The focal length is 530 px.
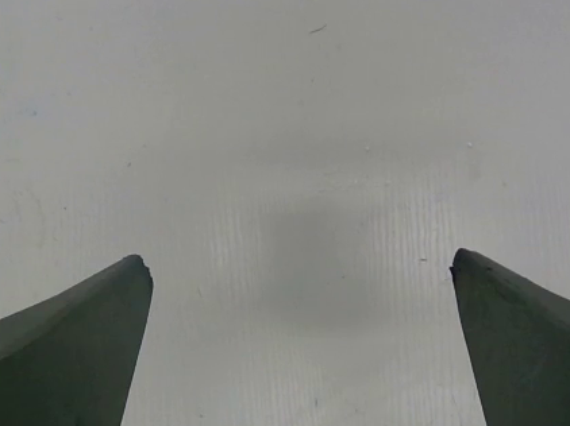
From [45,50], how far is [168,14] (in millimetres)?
92

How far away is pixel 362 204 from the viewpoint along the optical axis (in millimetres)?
357

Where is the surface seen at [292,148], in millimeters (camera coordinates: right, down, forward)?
(5, -44, 361)

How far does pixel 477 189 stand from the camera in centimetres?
35.1

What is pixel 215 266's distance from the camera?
0.365 metres

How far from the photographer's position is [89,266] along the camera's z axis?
37.2 centimetres

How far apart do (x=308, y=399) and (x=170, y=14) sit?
28.3cm

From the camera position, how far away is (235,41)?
36.5 centimetres

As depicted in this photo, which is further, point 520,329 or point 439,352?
point 439,352

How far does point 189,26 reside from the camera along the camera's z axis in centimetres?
36.8

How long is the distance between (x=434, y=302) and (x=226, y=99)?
0.653 feet

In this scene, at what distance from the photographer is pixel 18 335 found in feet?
0.298

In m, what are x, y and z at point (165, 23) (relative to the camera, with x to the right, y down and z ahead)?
(-0.084, -0.133, 0.369)

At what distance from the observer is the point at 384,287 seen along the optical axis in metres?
0.356

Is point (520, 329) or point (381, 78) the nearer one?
point (520, 329)

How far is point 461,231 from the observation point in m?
0.351

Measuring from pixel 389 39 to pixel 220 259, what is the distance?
0.625 feet

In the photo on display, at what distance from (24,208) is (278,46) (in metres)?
0.211

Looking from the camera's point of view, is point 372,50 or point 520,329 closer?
point 520,329

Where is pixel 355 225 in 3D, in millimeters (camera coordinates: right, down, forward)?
(48, 9, 357)

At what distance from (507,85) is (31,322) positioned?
1.108 ft

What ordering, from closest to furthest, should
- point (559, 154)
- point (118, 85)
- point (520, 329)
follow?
point (520, 329) → point (559, 154) → point (118, 85)

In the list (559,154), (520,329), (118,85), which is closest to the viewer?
(520,329)
